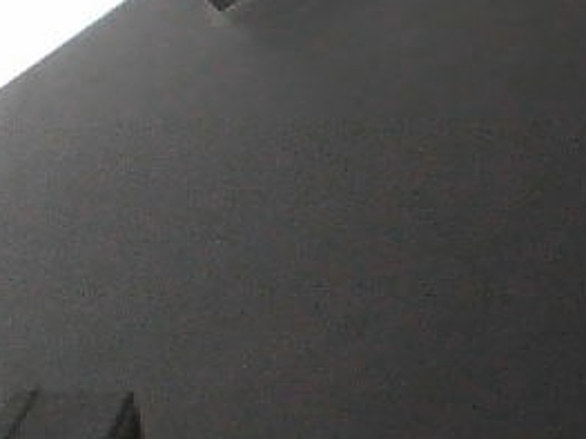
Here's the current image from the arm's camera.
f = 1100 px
Prompt: depth from camera for pixel (330, 47)
Give it in centimeters. Roughly is fine.
Response: About 51 centimetres

Prompt: Estimate, in the real 3D scene, the distance from pixel (141, 319) to pixel (54, 377). Give it in centimeters. Roughly is fine.
Response: About 5 centimetres

Prompt: Find the distance between pixel (141, 319) and the camera. Give it in centimeters. Roughly is fine.
Response: About 48 centimetres

Prompt: What depth would a depth sensor at the camera report for pixel (524, 23), in centimeters? Roughly is fine.
Response: About 42 centimetres

Prompt: How far from the camera would you say pixel (290, 221) is, in centimeters? Roughly is fine.
Response: About 45 centimetres

Prompt: What depth would a depth sensor at the camera report for pixel (344, 59), in centimeters? Roughly is fine.
Response: About 49 centimetres

Prompt: Pixel (558, 395) — depth, in centimeters? Roughly is fine.
Response: About 31 centimetres

